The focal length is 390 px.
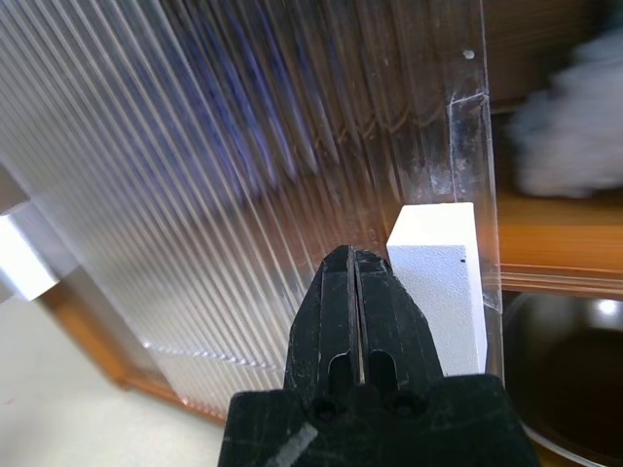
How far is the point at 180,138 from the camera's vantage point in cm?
16.9

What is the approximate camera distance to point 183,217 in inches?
7.54

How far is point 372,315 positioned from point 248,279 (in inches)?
5.03

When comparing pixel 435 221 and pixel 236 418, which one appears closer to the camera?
pixel 236 418

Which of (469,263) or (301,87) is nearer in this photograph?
(469,263)

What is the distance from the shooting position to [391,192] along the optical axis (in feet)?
0.46

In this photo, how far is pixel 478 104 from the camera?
4.69 inches

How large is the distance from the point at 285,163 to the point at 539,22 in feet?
0.32

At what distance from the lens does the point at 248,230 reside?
6.85 inches

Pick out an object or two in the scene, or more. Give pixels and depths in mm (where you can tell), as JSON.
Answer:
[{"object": "steel dish", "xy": [555, 379]}, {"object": "white handle", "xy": [442, 276], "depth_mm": 106}]

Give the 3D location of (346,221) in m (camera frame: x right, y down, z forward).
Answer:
(0.014, -0.004, 0.144)

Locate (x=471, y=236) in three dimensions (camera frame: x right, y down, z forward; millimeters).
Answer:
(47, 1, 109)

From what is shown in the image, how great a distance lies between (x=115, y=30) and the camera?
0.502 feet

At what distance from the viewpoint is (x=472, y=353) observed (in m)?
0.12

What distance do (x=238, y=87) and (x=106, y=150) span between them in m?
0.10

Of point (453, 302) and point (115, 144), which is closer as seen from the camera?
point (453, 302)

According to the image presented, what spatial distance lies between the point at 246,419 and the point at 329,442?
0.047ft

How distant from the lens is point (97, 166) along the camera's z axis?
22.5 centimetres
